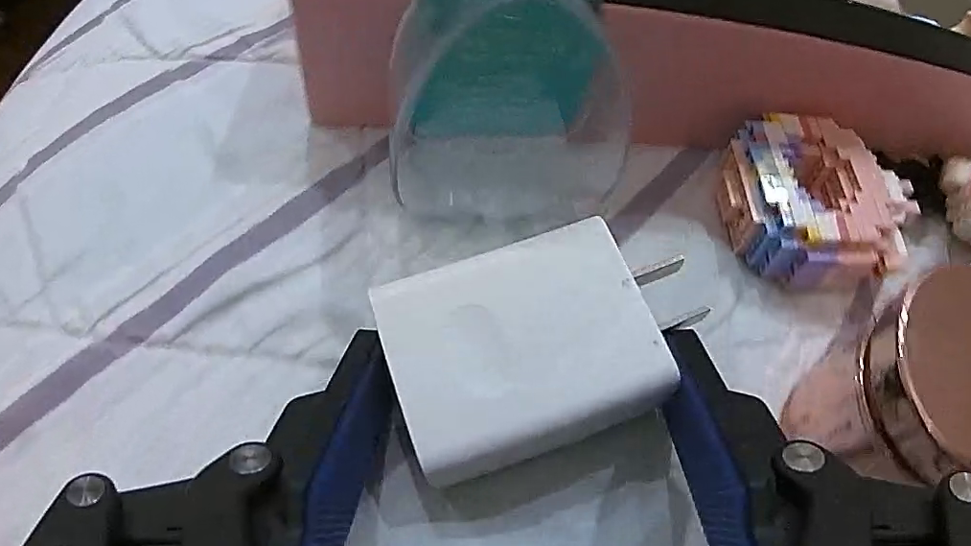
Query: Edge to edge, how wide is the white charger block at column 520, row 348?
Result: 4.8 centimetres
Query: Please tell me the depth of the rose-gold jar as seen from the camera.
Result: 7.9 centimetres
